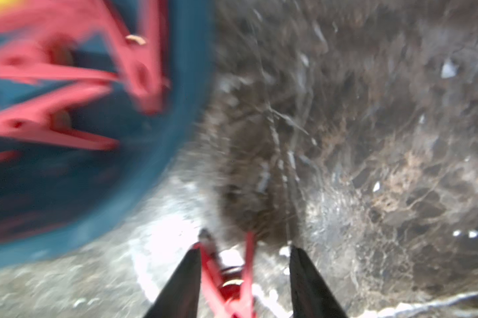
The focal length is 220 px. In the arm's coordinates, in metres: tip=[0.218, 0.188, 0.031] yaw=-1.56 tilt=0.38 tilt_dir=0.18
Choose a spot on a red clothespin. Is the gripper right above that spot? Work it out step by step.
Red clothespin: at (232, 281)
Going straight down, the gripper lands at: (248, 225)
Gap right in the image ≈ -0.008 m
Gap up in the image ≈ -0.028 m
Image right, in the arm's axes = (cos(yaw), sin(yaw)) = (cos(-1.56), sin(-1.56)) = (0.011, -1.000)
Image up, in the arm's axes = (-sin(yaw), cos(yaw)) = (1.000, 0.011)
Move = gap right · image right + gap up · image up = -0.008 · (0.011, -1.000) + (-0.028) · (1.000, 0.011) = (-0.028, 0.008) m
Target = tip + move = (0.218, 0.188) + (-0.028, 0.008) = (0.190, 0.196) m
Distance to move = √((-0.028)² + 0.008²) = 0.029 m
Lined up (within 0.02 m)? 0.029 ≥ 0.02, so no
